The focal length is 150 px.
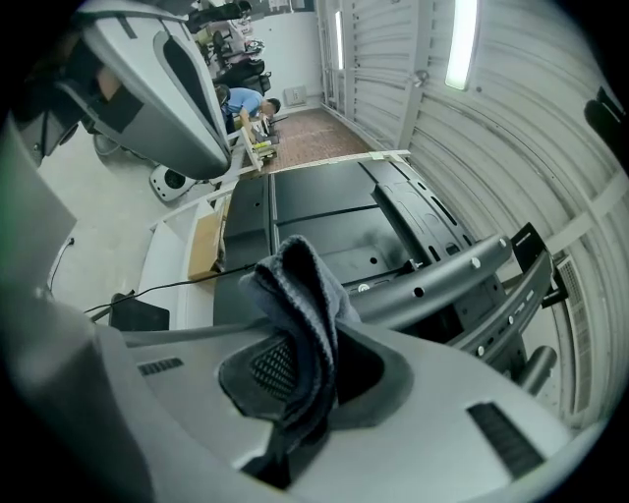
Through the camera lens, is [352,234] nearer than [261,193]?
Yes

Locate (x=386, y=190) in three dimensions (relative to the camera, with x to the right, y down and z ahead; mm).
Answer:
(137, -116, 271)

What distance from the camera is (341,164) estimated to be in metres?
0.495

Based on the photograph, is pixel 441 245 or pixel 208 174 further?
pixel 441 245

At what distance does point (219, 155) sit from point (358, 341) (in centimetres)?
12.8

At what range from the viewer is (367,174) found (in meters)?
0.455

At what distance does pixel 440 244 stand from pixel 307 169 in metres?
0.458

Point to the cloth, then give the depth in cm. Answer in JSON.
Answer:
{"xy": [301, 295], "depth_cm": 8.1}

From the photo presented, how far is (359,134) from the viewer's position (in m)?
2.335

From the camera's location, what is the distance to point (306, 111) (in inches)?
149.70

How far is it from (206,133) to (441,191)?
213.8cm

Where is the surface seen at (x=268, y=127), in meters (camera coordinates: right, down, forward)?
(-1.121, -2.747, 2.722)

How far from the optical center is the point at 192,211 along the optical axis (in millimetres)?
816

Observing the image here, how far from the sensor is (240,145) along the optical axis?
2676mm

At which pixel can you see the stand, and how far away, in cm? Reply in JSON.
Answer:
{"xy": [324, 215], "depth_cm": 35.4}

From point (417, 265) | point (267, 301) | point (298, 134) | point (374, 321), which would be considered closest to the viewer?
point (267, 301)

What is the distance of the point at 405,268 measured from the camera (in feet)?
0.696

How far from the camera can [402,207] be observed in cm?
24.2

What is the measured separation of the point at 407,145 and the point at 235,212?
8.150ft
